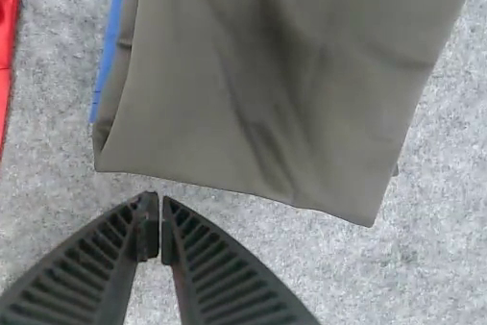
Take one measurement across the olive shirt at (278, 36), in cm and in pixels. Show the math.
Physical span ~ 14.4 cm
Edges: (122, 4), (432, 68)
Apparent span = sqrt((432 - 122)**2 + (68 - 4)**2) = 317 px
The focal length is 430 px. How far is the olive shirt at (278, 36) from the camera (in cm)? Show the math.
Depth = focal length * physical span / apparent span = 430 * 14.4 / 317 = 19.5 cm
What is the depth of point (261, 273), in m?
0.096
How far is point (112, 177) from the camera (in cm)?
26.7
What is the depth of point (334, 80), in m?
0.199
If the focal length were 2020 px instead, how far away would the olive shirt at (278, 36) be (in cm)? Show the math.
Depth = focal length * physical span / apparent span = 2020 * 14.4 / 317 = 91.8 cm
